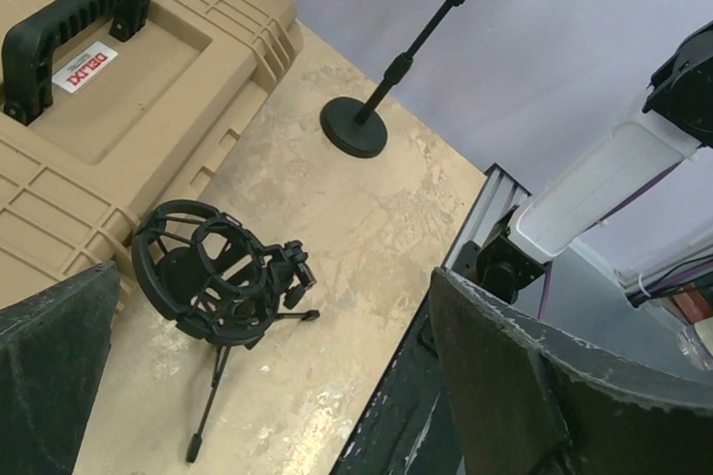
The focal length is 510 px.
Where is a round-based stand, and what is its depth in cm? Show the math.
Pixel: (358, 138)
Edge pixels: (325, 106), (381, 149)
Span in the image = √((381 − 325)² + (149 − 106)²) = 71 px
Physical span ≈ 10.5 cm
Depth = focal length × physical span / span in the image = 510 × 10.5 / 71 = 75.4 cm
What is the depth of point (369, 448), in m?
0.512
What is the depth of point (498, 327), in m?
0.098
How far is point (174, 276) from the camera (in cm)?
28.5
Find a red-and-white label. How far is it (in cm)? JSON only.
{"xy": [95, 57], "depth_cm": 38.5}
